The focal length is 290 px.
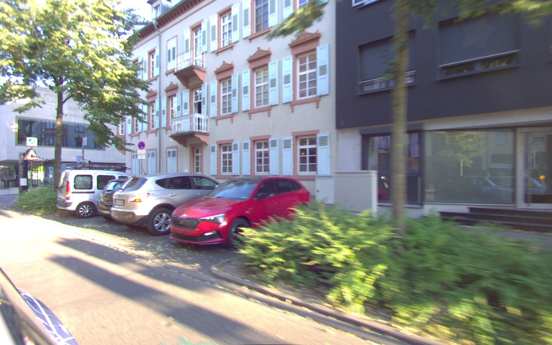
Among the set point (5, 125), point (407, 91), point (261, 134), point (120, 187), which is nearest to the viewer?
point (407, 91)

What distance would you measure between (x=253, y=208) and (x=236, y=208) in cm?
47

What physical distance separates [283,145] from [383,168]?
476cm

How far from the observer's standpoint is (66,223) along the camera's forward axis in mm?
9606

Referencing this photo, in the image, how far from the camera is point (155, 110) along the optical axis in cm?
1923

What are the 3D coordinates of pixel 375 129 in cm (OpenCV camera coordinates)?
(350, -139, 973)

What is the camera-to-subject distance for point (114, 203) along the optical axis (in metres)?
7.45

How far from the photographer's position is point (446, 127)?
8582 millimetres

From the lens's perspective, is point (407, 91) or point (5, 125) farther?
point (5, 125)

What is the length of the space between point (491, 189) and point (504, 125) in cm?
199

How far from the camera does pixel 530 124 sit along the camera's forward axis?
26.6ft

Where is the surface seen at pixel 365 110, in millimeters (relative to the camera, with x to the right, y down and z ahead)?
(3255, -2055, 9954)

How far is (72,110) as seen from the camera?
31.9m

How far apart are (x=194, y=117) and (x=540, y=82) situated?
13.3 metres

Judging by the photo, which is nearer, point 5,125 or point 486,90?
point 486,90

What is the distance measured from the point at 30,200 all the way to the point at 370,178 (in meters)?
14.5

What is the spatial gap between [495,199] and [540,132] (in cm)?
213

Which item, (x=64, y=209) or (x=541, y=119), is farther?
(x=64, y=209)

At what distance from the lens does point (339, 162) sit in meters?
10.8

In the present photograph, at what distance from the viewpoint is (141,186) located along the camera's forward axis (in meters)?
7.18

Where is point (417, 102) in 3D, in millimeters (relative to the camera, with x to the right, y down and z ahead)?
(4478, -2077, 8833)

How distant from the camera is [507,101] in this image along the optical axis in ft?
24.7

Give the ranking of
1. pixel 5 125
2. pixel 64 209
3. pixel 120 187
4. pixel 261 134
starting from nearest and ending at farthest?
pixel 120 187 → pixel 64 209 → pixel 261 134 → pixel 5 125
